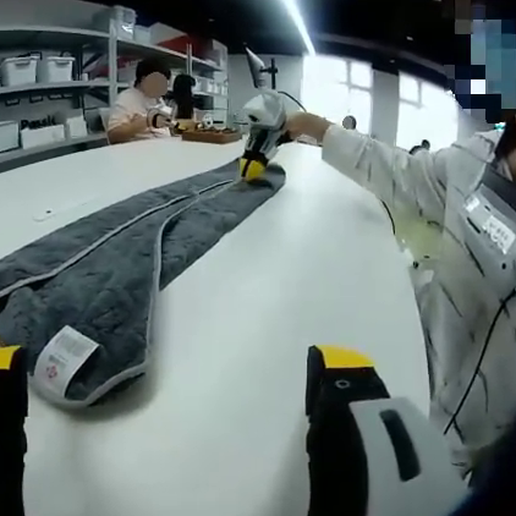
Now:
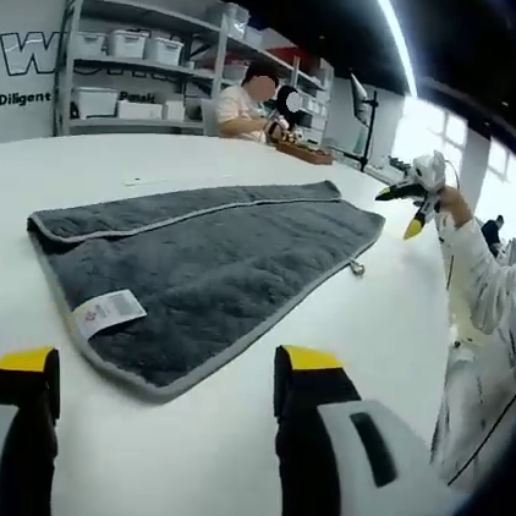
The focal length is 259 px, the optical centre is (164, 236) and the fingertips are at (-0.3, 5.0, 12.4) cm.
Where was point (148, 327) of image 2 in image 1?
[106, 354]
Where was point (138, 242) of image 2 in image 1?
[62, 282]
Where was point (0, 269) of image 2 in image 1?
out of view
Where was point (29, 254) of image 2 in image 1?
out of view
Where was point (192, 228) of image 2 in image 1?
[112, 249]
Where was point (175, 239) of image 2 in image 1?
[98, 267]
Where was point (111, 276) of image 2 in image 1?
[48, 324]
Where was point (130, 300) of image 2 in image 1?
[74, 336]
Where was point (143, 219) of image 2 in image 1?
[60, 256]
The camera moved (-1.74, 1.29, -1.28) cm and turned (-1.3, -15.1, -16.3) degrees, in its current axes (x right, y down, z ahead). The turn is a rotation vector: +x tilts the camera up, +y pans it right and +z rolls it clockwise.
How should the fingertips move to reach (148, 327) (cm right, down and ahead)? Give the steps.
Same point in image 1: (106, 354)
Lens distortion: too large to triangulate
Depth ≈ 18.5 cm
Right of the camera ≈ -1.2 cm
Down from the camera ≈ 6.7 cm
Offset = (right, down, depth) − fingertips = (-1.2, 6.7, 18.5) − (-0.3, 5.0, 12.4) = (-0.9, 1.7, 6.1) cm
If I closed now, would that point be between the fingertips? no
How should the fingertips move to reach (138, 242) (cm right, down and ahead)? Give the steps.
Same point in image 1: (62, 282)
Lens distortion: small
Without the rotation = (62, 282) rotated by (1.3, 15.1, 16.3) degrees = (127, 254)
Disparity in y = 254 − 242 = 12 px
Pixels from centre = 254 − 236 = 18 px
Depth = (focal length × move down − pixels from centre × move ahead) / disparity = (259 × 1.29 − 18 × (-1.28)) / 12 = (334.11 − (-23.04)) / 12 = 357.15 / 12 = 29.8 cm
Right of the camera = (x − centre x) × depth / focal length = (138 − 164) × 29.8 / 259 = -3.0 cm
Down from the camera = (y − centre y) × depth / focal length = (242 − 236) × 29.8 / 259 = 0.7 cm
Offset = (right, down, depth) − fingertips = (-3.0, 0.7, 29.8) − (-0.3, 5.0, 12.4) = (-2.7, -4.3, 17.4) cm
If I closed now, would that point be between the fingertips? no
